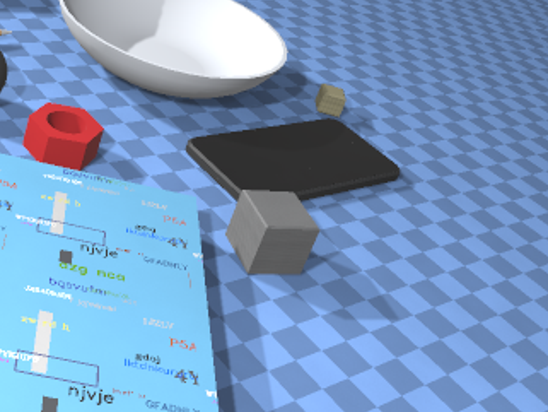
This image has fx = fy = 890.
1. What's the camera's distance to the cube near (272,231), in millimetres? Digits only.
465
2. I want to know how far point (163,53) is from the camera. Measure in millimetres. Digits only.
658
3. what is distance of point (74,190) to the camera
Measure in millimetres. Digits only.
445
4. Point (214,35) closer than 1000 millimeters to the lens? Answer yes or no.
yes
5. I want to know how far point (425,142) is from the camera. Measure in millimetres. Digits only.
691
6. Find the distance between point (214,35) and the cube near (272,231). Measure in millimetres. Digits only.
271
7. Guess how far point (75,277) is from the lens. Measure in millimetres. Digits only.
393
